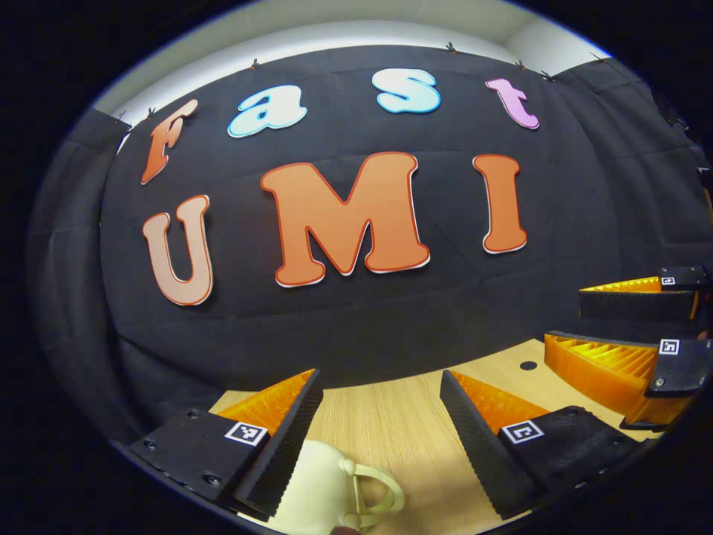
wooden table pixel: [388, 431]
